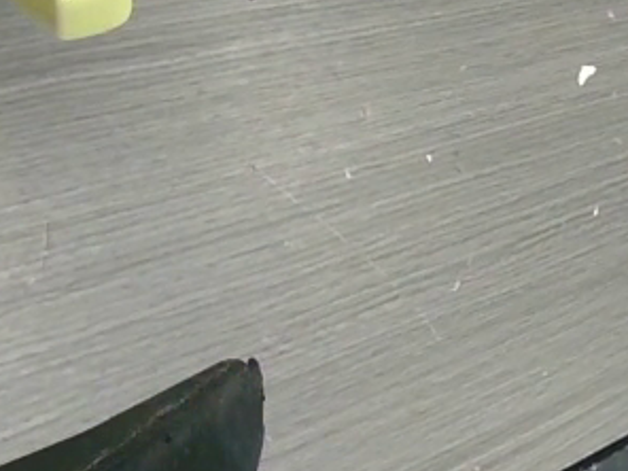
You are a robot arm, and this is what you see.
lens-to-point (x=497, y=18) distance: 0.349 m
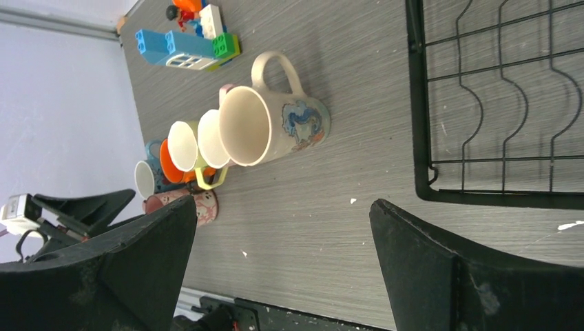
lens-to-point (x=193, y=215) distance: 0.146 m
